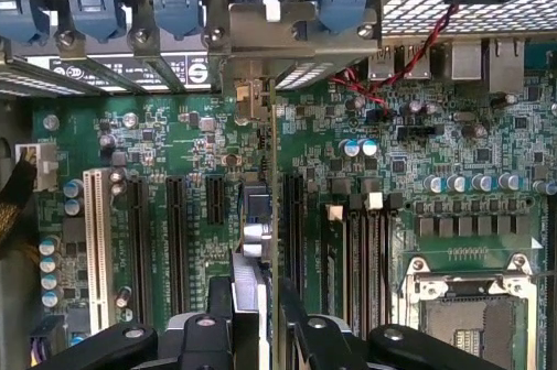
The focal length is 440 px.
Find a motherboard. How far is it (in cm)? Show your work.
Pixel: (409, 202)
Endpoints: (39, 216), (548, 216)
Apparent size = 548 - 39 = 509 px
Real size: about 27.5 cm
Depth = focal length * real size / apparent size = 440 * 27.5 / 509 = 23.8 cm
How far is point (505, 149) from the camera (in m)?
0.231
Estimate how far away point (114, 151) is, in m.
0.229
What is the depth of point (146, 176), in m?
0.230
